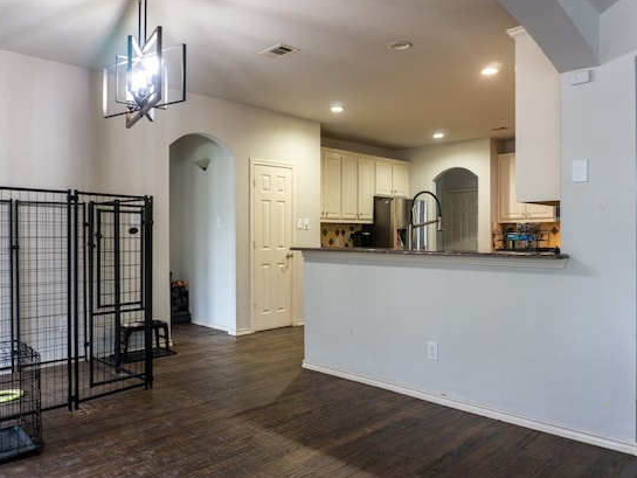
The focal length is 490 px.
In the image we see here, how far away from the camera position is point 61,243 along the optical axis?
13.4 feet

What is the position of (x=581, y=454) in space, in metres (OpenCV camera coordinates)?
(1.33, 1.09, 2.50)

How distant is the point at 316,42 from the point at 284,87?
1171 mm

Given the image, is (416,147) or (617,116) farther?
(416,147)

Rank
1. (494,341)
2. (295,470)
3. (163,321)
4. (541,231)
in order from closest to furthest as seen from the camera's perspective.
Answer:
1. (295,470)
2. (494,341)
3. (163,321)
4. (541,231)

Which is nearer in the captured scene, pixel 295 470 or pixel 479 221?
pixel 295 470

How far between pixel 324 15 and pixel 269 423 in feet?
8.47

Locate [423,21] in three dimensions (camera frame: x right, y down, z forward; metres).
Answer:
(0.70, -1.45, 3.27)

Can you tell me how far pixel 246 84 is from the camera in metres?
4.67

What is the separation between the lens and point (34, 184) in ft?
13.0

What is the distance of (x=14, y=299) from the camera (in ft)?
12.5

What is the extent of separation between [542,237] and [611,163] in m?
4.88

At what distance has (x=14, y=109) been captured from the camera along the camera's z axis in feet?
12.7

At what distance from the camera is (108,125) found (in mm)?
4389

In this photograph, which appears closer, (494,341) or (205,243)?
(494,341)

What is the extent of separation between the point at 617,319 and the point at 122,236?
387cm

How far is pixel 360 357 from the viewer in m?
3.73

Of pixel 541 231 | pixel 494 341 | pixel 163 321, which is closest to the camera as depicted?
pixel 494 341

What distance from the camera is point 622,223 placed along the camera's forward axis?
2.54 meters

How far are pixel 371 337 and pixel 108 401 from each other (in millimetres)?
1881

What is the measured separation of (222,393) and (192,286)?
9.68 ft

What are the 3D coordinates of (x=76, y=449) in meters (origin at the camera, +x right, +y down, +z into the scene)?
(-1.26, 1.10, 2.54)

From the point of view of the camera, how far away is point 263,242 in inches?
223
